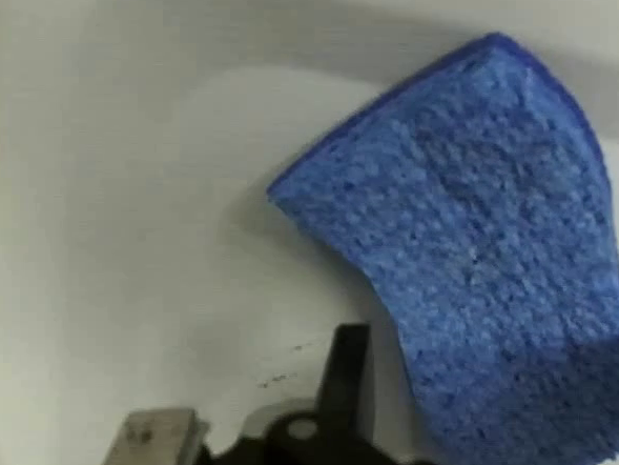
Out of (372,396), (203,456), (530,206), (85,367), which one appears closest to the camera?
(203,456)

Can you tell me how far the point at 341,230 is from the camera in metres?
0.18

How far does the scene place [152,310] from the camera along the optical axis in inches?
8.63

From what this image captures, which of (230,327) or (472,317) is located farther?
(230,327)

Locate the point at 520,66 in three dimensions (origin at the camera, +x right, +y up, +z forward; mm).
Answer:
(44, 35, 159)

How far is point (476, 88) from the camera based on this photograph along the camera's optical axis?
15.7 cm

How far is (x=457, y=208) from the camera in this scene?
17.4cm

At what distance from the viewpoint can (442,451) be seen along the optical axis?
213 mm

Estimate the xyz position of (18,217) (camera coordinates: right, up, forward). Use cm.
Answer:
(-7.3, 0.3, 21.5)

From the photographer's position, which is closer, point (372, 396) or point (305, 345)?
point (372, 396)

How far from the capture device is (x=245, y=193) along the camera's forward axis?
7.89 inches

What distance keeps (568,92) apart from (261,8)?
7.2cm

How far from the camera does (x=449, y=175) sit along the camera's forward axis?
0.17m

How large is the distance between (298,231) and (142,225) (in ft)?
0.13

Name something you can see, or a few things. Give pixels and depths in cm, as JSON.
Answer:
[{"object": "blue sponge", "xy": [491, 261], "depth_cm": 17.7}]

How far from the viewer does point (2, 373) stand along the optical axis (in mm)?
235

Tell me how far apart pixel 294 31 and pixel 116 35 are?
0.136 feet

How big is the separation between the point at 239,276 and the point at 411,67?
2.82 inches
